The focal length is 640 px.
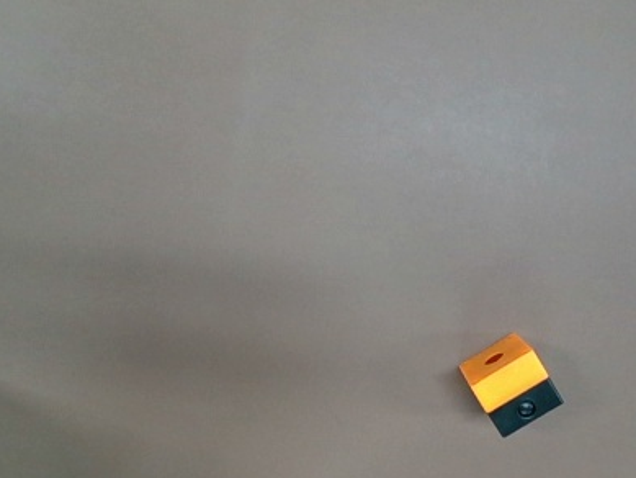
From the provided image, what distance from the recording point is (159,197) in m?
0.684

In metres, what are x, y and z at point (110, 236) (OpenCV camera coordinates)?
(-0.221, -0.002, 0.691)

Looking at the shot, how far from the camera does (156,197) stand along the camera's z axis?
685 mm

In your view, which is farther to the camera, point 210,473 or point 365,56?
point 210,473

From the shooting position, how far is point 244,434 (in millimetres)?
704

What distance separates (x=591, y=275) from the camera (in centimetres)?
66.7

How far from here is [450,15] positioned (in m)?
0.651

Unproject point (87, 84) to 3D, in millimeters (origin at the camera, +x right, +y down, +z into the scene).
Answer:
(-238, -159, 678)

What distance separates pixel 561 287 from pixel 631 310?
0.083m

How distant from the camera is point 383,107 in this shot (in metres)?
0.663

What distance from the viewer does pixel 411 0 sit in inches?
25.65

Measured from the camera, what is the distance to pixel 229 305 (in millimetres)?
691

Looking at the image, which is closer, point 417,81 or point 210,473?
point 417,81

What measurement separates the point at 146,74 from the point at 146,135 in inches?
2.42

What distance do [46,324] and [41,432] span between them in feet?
0.412

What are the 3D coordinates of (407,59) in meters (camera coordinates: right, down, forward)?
(0.093, -0.183, 0.657)

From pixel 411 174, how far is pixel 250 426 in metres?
0.329

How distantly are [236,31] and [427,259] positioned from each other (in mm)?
308

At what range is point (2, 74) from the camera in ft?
2.236

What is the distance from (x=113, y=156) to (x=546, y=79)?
1.505ft
